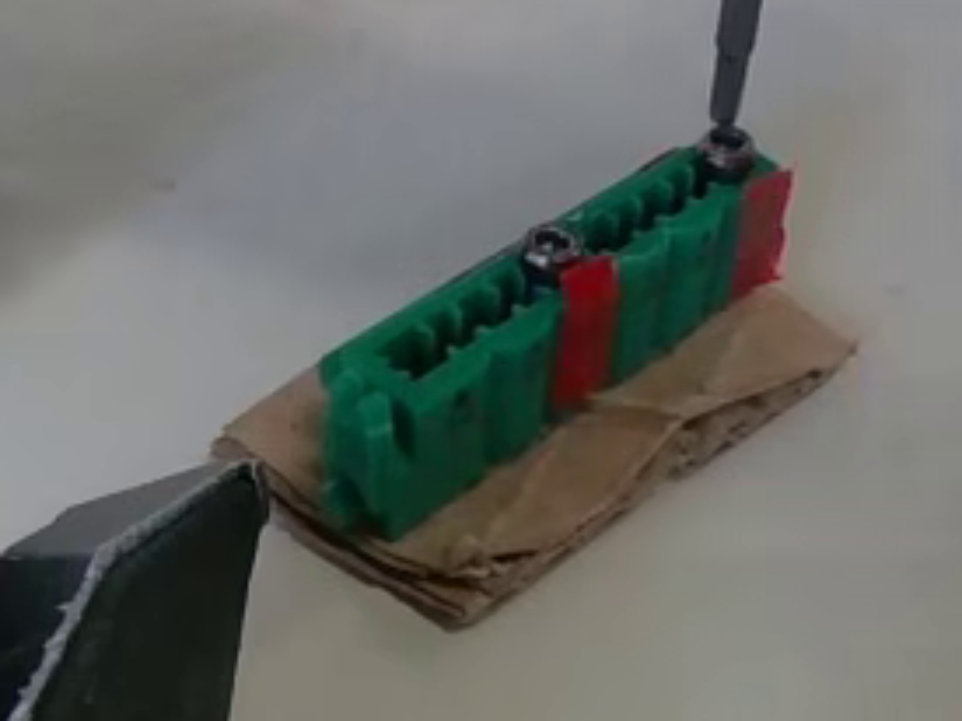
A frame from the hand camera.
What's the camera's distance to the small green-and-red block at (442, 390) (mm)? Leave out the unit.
101
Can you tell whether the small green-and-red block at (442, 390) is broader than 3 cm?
No.
